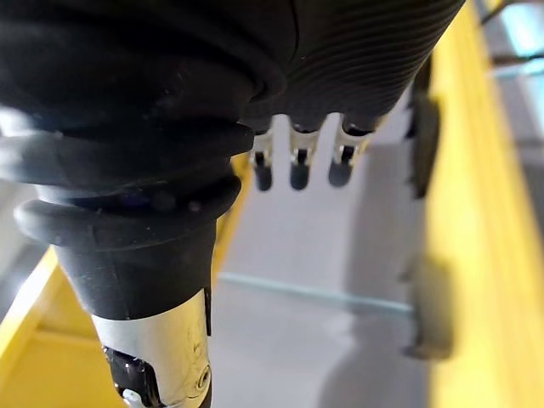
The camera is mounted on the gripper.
the camera and the spot at (295, 175) more than 50 cm apart? Answer: no
Say which is more distant from the camera: the spot at (188, 346) or the spot at (422, 31). Answer: the spot at (188, 346)
The spot at (93, 300) to the spot at (200, 364), how far (cm)? Round it. Answer: 5 cm
Work out how far the spot at (188, 346) is from the spot at (59, 134). Give it in cm. Round it. Answer: 7 cm
What's the z-distance of the spot at (200, 358) from the camera (cm)? Round it. Answer: 10 cm
i need the depth for the spot at (93, 300)
Give it in cm. Round it. Answer: 7 cm
Would you say the spot at (59, 134) lies more than 10 cm from where the camera is? Answer: no
I want to know how far the spot at (200, 364) is from the camera. Give it in cm. Round it. Answer: 10 cm
